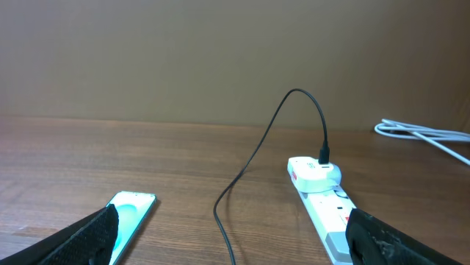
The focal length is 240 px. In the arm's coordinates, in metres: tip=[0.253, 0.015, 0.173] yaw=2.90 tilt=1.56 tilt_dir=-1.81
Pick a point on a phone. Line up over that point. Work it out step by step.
Phone: at (134, 203)
Going straight down, the gripper lands: below the image
Gap right in the image ≈ -0.146 m
Gap up in the image ≈ 0.205 m
Image right, in the arm's axes = (cos(yaw), sin(yaw)) = (cos(2.90), sin(2.90)) = (-0.971, 0.239)
Image up, in the arm's axes = (-sin(yaw), cos(yaw)) = (-0.239, -0.971)
Move = gap right × image right + gap up × image up = -0.146 × (-0.971, 0.239) + 0.205 × (-0.239, -0.971) = (0.093, -0.234) m
New position = tip + move = (0.253, 0.015) + (0.093, -0.234) = (0.346, -0.219) m
Length of the move = √(0.093² + (-0.234)²) = 0.252 m
Already lined up (within 0.02 m)? 0.252 ≥ 0.02, so no
